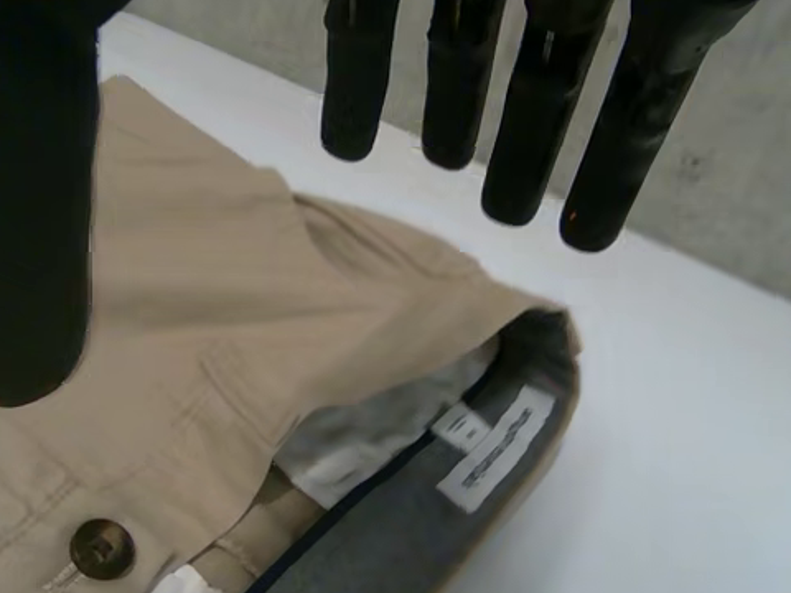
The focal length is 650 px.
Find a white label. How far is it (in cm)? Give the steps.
Pixel: (491, 462)
Endpoints: (487, 435), (518, 462)
Size in the image = sqrt((518 - 487)^2 + (462 - 435)^2) = 41 px
Actual size ≈ 1.6 cm
Distance = focal length * actual size / size in the image = 650 * 1.6 / 41 = 25.4 cm
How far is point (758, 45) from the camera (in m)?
0.514
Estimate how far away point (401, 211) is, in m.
0.513
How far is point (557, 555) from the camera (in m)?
0.245
